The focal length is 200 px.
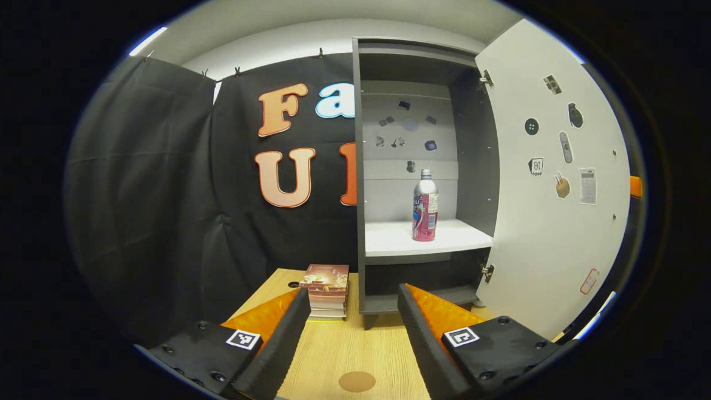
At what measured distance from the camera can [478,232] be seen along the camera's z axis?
498 millimetres

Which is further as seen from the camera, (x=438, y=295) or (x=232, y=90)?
(x=232, y=90)

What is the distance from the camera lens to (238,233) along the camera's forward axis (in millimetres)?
952

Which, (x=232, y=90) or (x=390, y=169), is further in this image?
(x=232, y=90)

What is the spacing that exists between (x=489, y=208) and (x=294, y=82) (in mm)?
1127

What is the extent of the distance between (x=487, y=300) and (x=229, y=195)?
4.069 ft

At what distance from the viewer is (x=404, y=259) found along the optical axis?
27.97 inches

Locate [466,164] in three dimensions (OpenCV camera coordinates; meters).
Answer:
(0.394, -0.143, 0.601)

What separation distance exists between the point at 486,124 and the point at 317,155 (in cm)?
72.0

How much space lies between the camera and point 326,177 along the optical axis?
893 millimetres

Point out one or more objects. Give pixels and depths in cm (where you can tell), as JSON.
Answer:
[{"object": "cabinet", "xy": [419, 162], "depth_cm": 68.4}, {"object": "wooden table", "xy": [339, 351]}, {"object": "bottle", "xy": [425, 206], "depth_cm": 45.5}, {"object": "white shelf", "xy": [425, 247], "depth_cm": 43.1}, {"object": "round coaster", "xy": [356, 382]}]

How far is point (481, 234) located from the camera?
0.475 m

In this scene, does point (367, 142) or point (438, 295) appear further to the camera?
point (367, 142)

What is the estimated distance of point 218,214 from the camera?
886 mm

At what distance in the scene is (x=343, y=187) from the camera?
2.927 ft

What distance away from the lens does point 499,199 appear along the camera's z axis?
0.403 metres

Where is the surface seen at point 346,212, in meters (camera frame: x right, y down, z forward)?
(-0.043, 0.065, 0.907)

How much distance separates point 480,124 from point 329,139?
2.162 feet
